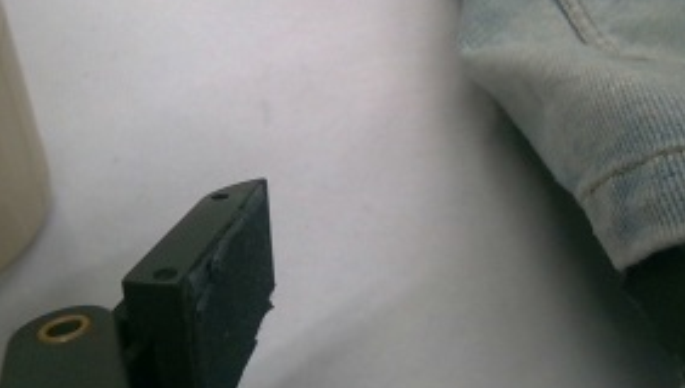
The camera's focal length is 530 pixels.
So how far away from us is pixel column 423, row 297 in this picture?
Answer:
approx. 0.147 m
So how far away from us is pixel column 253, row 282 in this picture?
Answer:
approx. 0.091 m
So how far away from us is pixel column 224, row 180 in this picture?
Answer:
approx. 0.161 m
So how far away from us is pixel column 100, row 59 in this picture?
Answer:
approx. 0.183 m
